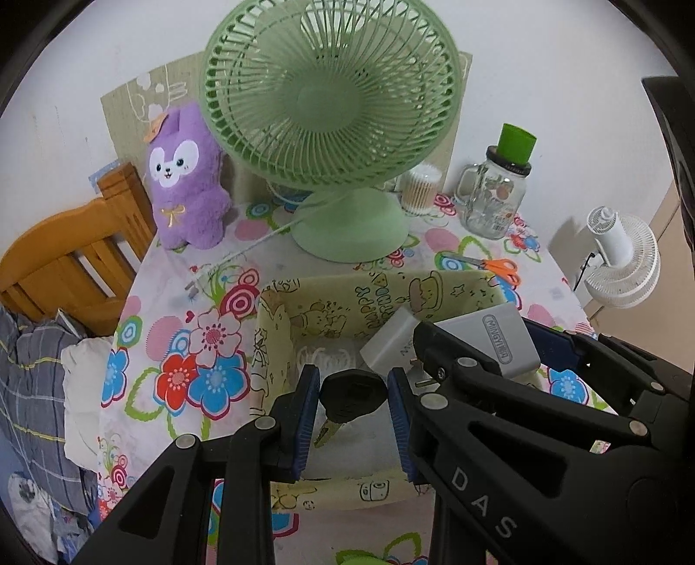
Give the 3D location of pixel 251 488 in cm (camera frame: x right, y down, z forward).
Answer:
(-2.3, 4.3, 4.8)

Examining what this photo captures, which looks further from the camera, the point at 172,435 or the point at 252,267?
the point at 252,267

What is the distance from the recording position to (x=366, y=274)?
206 mm

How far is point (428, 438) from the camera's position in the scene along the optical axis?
6.1 centimetres

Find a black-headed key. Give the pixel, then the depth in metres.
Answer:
(351,397), 0.117 metres

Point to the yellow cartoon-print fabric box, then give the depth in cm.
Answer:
[278,343], 20.1 cm

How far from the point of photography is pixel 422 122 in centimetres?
17.3

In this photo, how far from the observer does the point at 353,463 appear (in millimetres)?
203

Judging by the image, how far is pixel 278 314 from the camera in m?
0.20

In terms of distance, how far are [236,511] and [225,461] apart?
23mm

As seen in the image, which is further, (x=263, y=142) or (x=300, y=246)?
(x=300, y=246)

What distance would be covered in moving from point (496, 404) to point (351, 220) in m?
0.34

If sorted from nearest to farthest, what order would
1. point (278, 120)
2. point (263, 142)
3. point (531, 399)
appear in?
point (531, 399), point (278, 120), point (263, 142)

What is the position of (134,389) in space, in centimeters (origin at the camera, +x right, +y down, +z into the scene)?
(-26.1, 10.3, 23.0)

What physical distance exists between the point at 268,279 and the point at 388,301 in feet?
0.57

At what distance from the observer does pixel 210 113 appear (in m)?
0.17

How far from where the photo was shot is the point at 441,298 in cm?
23.0

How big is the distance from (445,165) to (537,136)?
0.24 metres

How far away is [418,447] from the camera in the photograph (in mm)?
62
